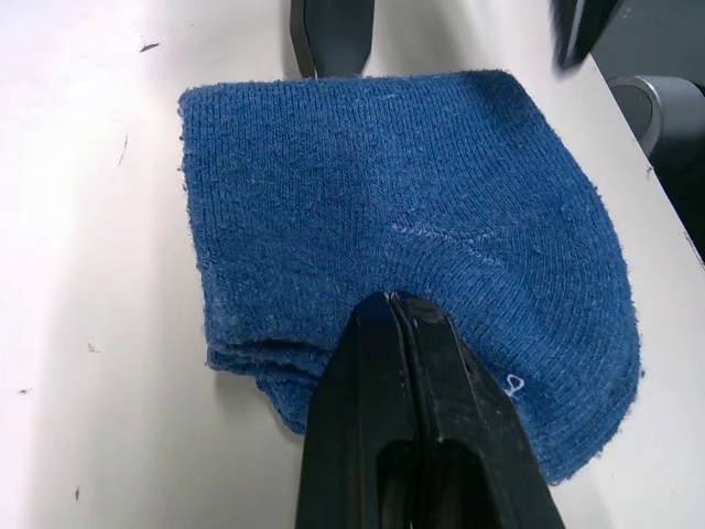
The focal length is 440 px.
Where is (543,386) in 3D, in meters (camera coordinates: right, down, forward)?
(0.038, 0.024, 0.086)

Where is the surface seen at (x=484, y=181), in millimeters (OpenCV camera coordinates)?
(33, -21, 109)

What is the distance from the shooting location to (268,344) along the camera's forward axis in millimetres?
86

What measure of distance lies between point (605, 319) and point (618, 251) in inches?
0.70

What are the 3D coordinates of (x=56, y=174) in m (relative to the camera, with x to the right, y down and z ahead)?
(-0.096, -0.029, 0.138)

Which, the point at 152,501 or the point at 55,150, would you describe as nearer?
the point at 152,501

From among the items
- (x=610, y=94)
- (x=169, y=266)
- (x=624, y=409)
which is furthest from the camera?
(x=610, y=94)

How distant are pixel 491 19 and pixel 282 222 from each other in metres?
0.134

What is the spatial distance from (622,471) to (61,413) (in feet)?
0.443

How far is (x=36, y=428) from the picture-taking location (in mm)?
105

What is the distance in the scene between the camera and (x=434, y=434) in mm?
57

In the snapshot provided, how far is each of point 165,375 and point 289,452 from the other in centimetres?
3.7

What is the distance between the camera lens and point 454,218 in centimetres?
10.5

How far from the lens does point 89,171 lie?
138 millimetres

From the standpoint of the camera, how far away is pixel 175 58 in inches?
6.37

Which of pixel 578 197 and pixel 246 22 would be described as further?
pixel 246 22

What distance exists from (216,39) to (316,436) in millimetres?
160

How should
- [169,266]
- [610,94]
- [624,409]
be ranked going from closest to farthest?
[624,409] < [169,266] < [610,94]

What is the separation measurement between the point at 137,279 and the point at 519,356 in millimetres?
101

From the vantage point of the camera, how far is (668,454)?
100 millimetres

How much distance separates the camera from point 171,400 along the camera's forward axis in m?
0.106

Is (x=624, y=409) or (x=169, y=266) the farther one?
(x=169, y=266)

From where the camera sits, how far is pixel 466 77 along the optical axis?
121mm
